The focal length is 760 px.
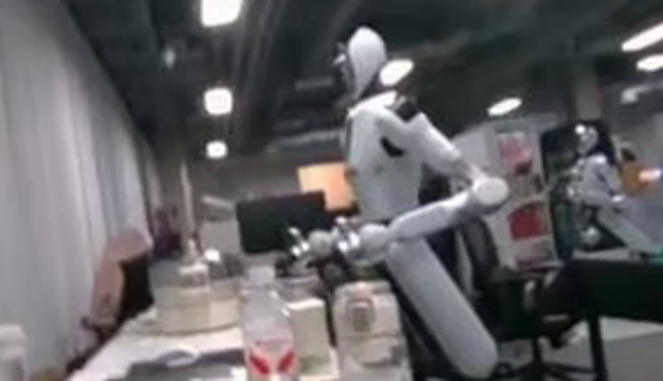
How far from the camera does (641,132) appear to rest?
8383 mm

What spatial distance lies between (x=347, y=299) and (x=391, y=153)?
164.6 centimetres

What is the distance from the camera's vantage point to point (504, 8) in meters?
8.367

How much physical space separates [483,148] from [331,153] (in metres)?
2.519

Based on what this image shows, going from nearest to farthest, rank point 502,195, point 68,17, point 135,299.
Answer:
point 502,195, point 135,299, point 68,17

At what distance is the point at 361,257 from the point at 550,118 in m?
6.665

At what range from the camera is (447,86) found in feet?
27.627

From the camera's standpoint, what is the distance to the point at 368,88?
2.381 meters

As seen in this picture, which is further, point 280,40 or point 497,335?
point 280,40

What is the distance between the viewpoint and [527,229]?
5587 mm

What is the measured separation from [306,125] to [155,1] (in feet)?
6.355

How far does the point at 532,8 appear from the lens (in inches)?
332.52

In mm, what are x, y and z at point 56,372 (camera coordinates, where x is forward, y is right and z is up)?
(4205, -1587, -1051)

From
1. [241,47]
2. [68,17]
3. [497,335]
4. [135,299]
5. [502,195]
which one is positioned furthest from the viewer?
[241,47]

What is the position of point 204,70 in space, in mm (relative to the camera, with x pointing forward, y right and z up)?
(7905, -1341, 1252)

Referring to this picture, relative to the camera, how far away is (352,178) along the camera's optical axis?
2416mm

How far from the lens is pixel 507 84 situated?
8410 mm

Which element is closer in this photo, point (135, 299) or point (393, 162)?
point (393, 162)

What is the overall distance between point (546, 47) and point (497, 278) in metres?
5.049

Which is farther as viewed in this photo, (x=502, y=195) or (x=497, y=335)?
(x=497, y=335)

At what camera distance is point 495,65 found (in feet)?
27.708

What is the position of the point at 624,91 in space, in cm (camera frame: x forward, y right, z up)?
(838.3, 301.0, 102.5)

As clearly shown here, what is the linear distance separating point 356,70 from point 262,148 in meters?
5.568
